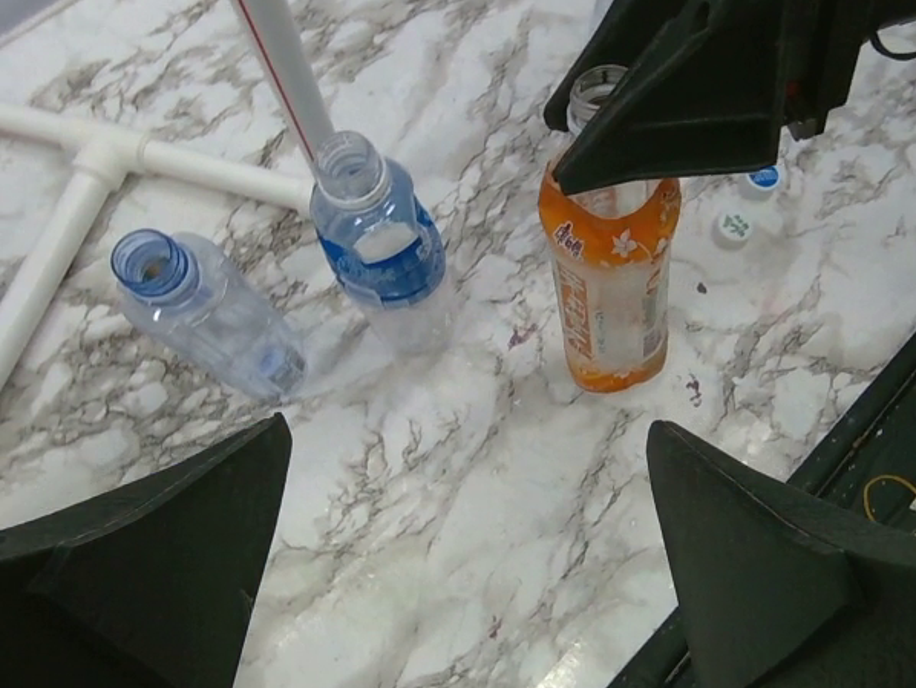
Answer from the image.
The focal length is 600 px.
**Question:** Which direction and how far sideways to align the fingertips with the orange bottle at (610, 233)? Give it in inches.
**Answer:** right by 2 in

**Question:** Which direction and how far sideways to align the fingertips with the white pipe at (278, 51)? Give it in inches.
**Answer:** left by 4 in

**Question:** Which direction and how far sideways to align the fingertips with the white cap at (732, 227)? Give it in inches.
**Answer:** right by 8 in

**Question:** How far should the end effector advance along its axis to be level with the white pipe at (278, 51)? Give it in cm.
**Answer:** 23 cm

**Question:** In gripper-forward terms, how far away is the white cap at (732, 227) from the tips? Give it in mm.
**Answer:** 303 mm

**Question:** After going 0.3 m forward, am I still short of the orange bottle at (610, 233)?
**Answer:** no

